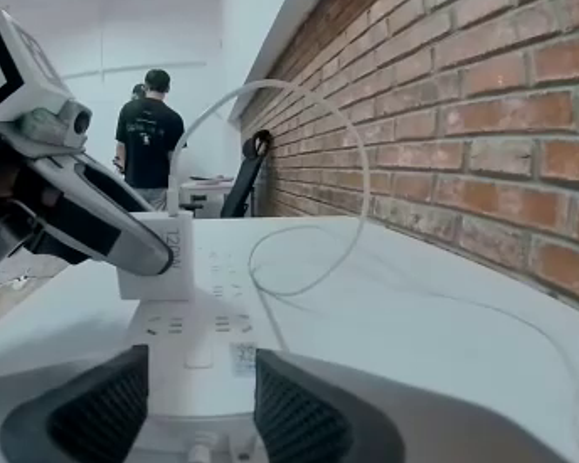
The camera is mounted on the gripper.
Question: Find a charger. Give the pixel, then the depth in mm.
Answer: (177, 280), 150 mm

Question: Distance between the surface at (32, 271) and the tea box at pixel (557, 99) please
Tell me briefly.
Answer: I don't see the tea box anywhere in the frame.

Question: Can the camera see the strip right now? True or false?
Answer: true

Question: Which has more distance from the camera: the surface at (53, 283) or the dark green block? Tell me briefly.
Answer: No dark green block in view, so I can't say.

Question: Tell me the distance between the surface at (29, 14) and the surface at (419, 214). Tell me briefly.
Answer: Estimated: 4294 mm.

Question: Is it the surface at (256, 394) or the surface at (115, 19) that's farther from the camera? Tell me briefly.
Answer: That's the surface at (115, 19).

